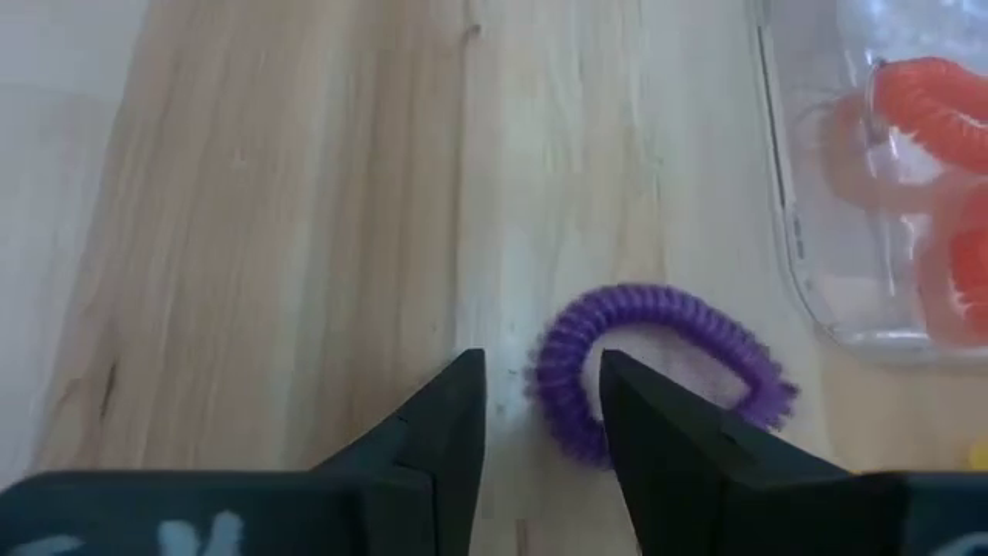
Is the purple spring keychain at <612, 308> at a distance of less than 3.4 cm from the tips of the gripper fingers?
Yes.

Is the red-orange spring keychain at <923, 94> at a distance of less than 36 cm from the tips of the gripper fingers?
Yes.

